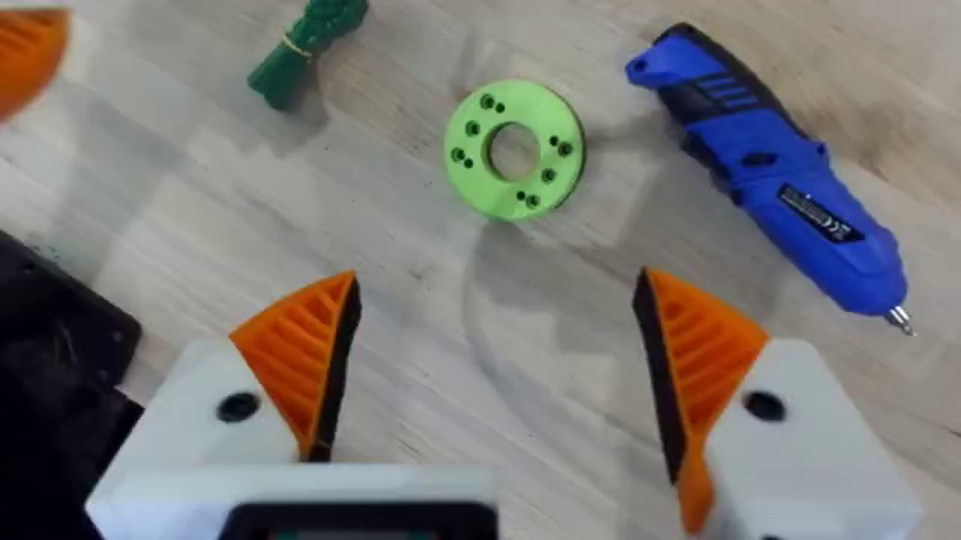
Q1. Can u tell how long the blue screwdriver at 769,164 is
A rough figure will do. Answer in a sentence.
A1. The length of the blue screwdriver at 769,164 is about 8 inches.

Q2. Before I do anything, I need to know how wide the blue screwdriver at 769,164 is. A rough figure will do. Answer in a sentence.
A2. To fit around the blue screwdriver at 769,164, the fingers should spread 2 inches.

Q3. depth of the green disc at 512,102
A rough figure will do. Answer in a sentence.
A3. In camera coordinates, the green disc at 512,102 has a depth of 13 inches.

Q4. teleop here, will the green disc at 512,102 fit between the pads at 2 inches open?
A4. No

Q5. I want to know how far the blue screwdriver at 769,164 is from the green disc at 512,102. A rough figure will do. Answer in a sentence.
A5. Going straight from the blue screwdriver at 769,164 to the green disc at 512,102 covers 6 inches.

